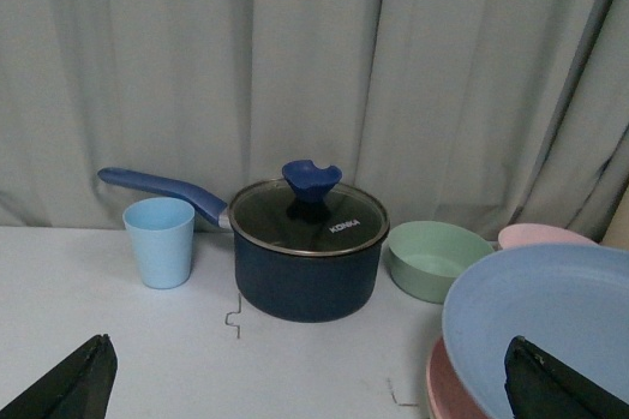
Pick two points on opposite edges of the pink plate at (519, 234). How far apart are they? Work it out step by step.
Actual size ≈ 9.6 cm
Edge pixels: (498, 236), (573, 232)
Size in the image = √((573 - 498)² + (236 - 232)²) = 75 px
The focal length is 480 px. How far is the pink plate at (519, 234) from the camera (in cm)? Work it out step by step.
Distance = focal length × actual size / size in the image = 480 × 9.6 / 75 = 61.4 cm
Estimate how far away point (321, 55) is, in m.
0.497
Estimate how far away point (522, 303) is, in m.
0.442
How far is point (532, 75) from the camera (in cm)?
51.4
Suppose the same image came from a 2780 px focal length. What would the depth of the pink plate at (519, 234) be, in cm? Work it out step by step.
Distance = focal length × actual size / size in the image = 2780 × 9.6 / 75 = 355.8 cm
